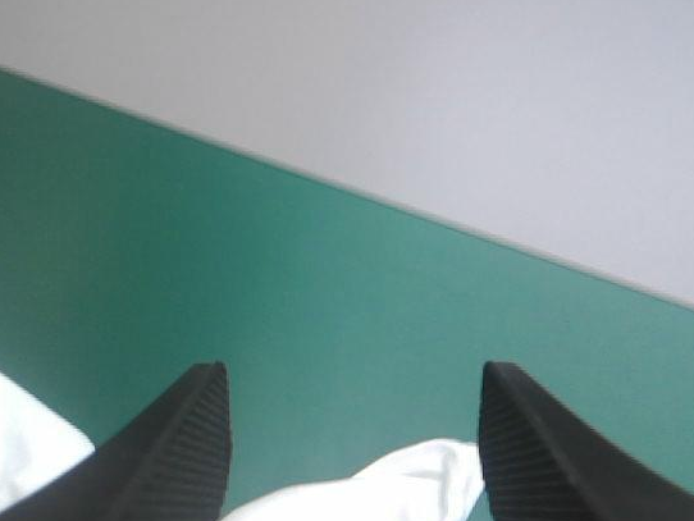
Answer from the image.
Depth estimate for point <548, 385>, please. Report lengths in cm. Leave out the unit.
43.3
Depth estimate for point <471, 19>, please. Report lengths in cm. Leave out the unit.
57.5
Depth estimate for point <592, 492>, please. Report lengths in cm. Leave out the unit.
7.7
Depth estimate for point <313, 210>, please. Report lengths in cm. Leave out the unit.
49.2
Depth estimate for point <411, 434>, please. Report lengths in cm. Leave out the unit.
41.1
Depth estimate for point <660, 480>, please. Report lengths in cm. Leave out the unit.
8.0
